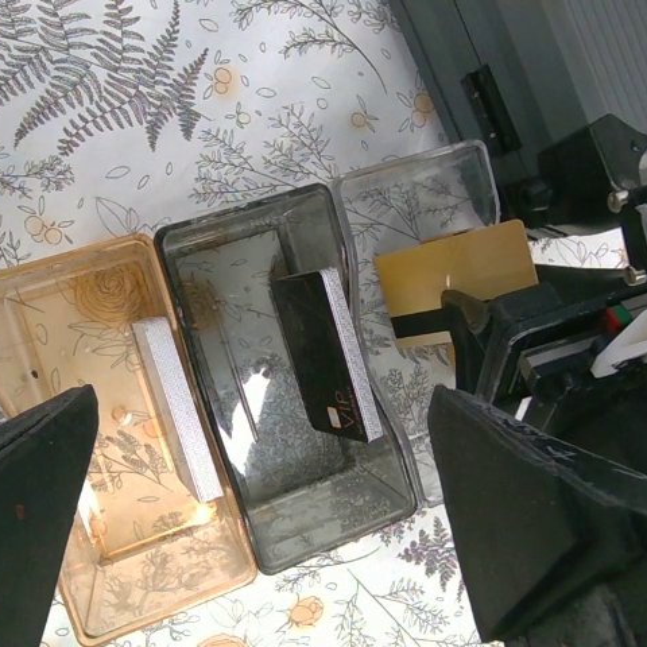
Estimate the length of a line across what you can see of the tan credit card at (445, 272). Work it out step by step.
True span ≈ 8.0 cm
Edge pixels: (382, 288), (529, 253)
Span in the image = √((529 - 382)² + (288 - 253)²) = 151 px
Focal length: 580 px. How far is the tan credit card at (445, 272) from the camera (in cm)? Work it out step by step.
Depth = focal length · true span / span in the image = 580 · 8.0 / 151 = 30.7 cm
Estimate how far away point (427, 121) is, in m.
0.334
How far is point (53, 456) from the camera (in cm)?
11.7
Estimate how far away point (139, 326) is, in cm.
25.7
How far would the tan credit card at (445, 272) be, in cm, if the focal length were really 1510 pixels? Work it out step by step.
Depth = focal length · true span / span in the image = 1510 · 8.0 / 151 = 80.0 cm
